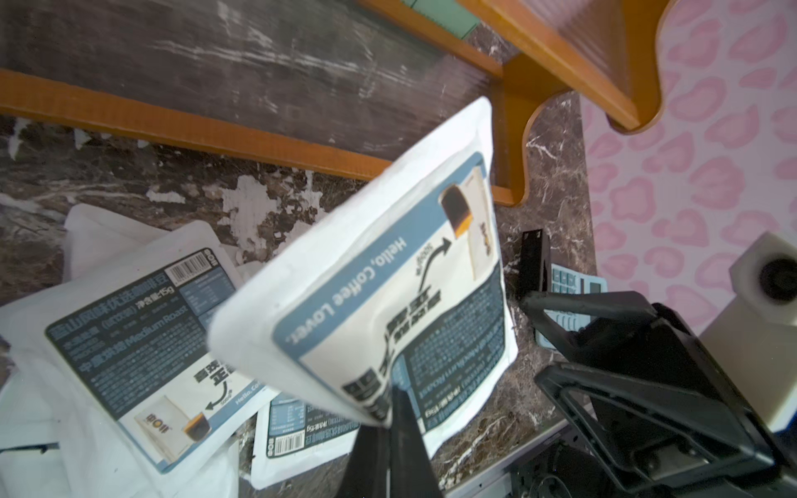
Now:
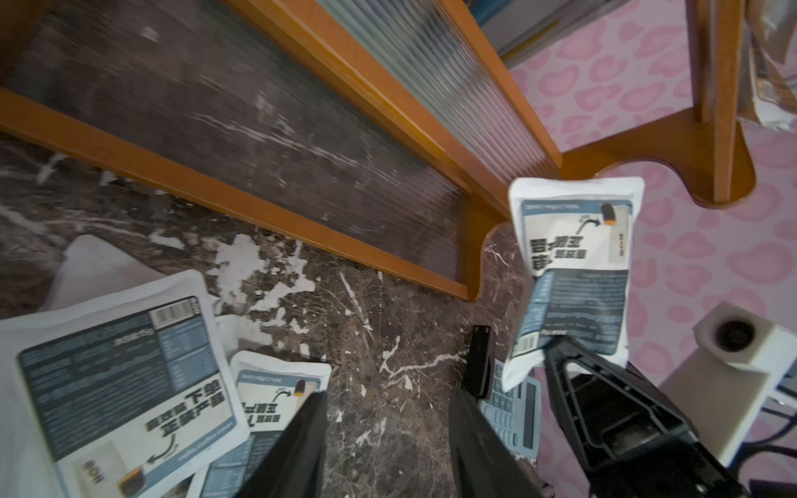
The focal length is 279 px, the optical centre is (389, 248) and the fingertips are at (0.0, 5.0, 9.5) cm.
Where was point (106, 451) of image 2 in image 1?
[163, 405]
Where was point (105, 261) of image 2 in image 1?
[108, 228]
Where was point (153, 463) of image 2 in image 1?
[212, 409]
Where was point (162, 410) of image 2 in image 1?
[207, 362]
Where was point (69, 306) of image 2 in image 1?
[79, 277]
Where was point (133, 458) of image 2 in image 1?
[192, 407]
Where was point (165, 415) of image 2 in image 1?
[210, 365]
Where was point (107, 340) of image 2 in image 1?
[129, 304]
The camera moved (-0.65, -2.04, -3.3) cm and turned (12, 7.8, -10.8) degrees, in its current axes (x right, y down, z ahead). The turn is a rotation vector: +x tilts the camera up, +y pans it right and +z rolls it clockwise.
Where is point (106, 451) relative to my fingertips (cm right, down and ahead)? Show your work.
Same point in image 1: (163, 405)
Lens distortion: small
Without the rotation = (163, 405) rotated by (-12, -7.8, 10.8) degrees = (4, 460)
Parallax in x = 4 − 106 = -102 px
Pixels from centre = 4 − 389 = -385 px
Depth = (focal length × move right − pixels from centre × move ahead) ÷ parallax = (279 × (-0.65) − (-385) × (-3.3)) ÷ (-102) = (-181.35 − 1270.5) ÷ (-102) = -1451.85 ÷ (-102) = 14.2 cm
Right of the camera ≈ -14.4 cm
Down from the camera ≈ 9.7 cm
From the fingertips = (right, down, depth) − fingertips = (-14.4, 9.7, 14.2) − (0.0, 5.0, 9.5) = (-14.4, 4.7, 4.7) cm
Between the fingers? no
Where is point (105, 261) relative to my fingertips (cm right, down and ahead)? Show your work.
Same point in image 1: (108, 228)
Lens distortion: small
Without the rotation = (108, 228) rotated by (-12, -7.8, 10.8) degrees = (29, 223)
Parallax in x = 29 − 105 = -76 px
Pixels from centre = 29 − 389 = -360 px
Depth = (focal length × move right − pixels from centre × move ahead) ÷ parallax = (279 × (-0.65) − (-360) × (-3.3)) ÷ (-76) = (-181.35 − 1188) ÷ (-76) = -1369.35 ÷ (-76) = 18.0 cm
Right of the camera = (x − centre x) × depth ÷ focal length = (105 − 389) × 18.0 ÷ 279 = -18.3 cm
Down from the camera = (y − centre y) × depth ÷ focal length = (261 − 248) × 18.0 ÷ 279 = 0.8 cm
From the fingertips = (right, down, depth) − fingertips = (-18.3, 0.8, 18.0) − (0.0, 5.0, 9.5) = (-18.3, -4.2, 8.5) cm
Between the fingers? no
